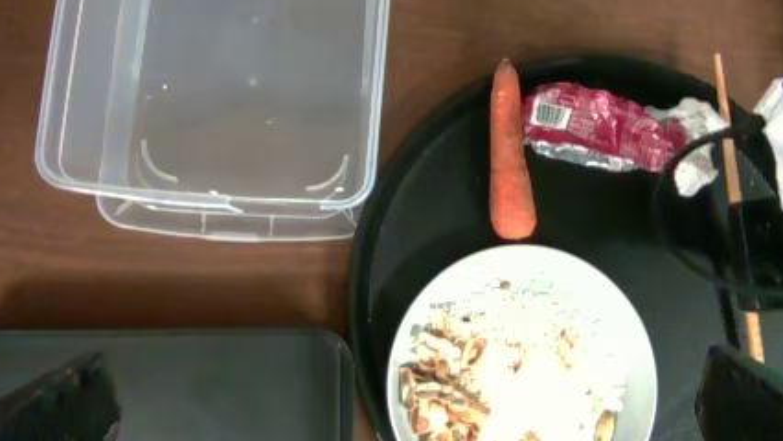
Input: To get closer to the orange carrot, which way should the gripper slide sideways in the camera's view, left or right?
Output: right
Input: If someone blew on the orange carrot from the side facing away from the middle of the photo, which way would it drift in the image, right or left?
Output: left
